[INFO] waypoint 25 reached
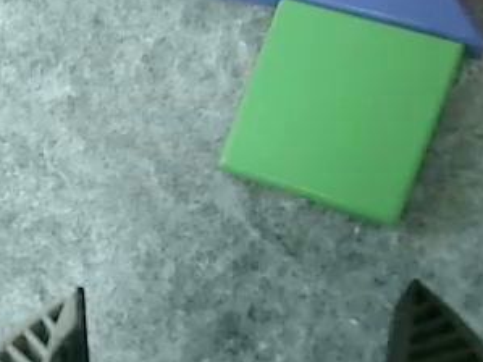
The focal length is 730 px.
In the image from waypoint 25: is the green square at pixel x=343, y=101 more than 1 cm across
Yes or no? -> yes
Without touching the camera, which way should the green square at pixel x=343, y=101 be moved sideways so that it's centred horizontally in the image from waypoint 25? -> left
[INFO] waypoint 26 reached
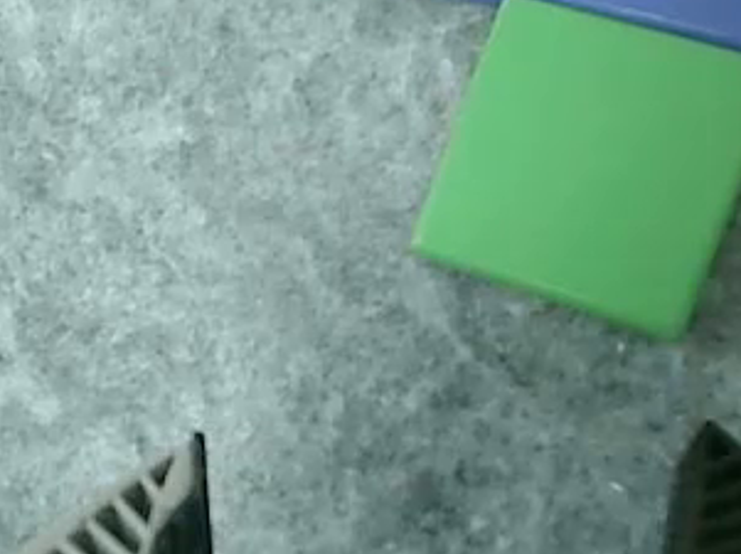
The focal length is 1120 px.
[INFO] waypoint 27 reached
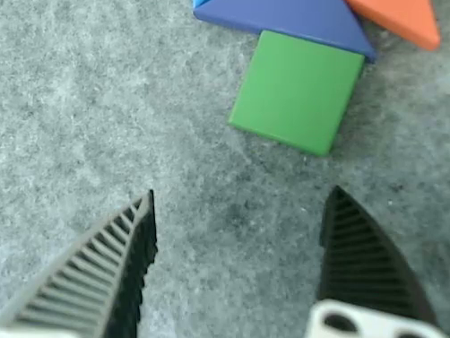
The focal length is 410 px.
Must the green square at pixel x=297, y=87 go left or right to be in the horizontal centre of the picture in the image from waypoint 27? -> left
